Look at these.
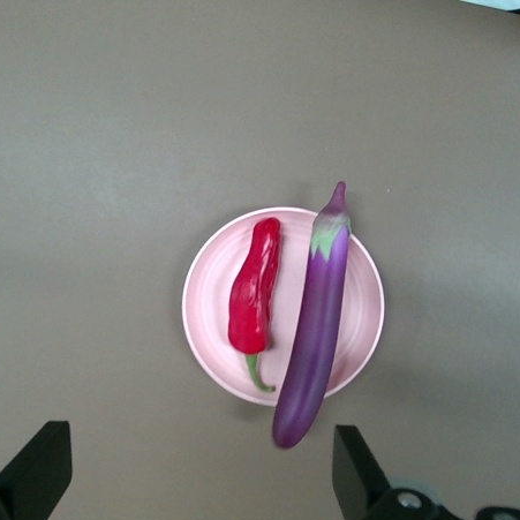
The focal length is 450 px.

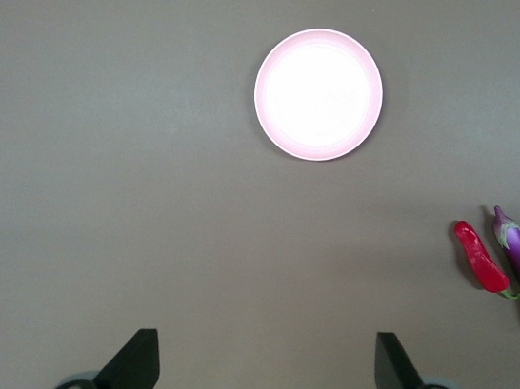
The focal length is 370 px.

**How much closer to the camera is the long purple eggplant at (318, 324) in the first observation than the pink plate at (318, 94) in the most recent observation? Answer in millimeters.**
179

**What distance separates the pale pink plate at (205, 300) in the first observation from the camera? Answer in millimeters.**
460

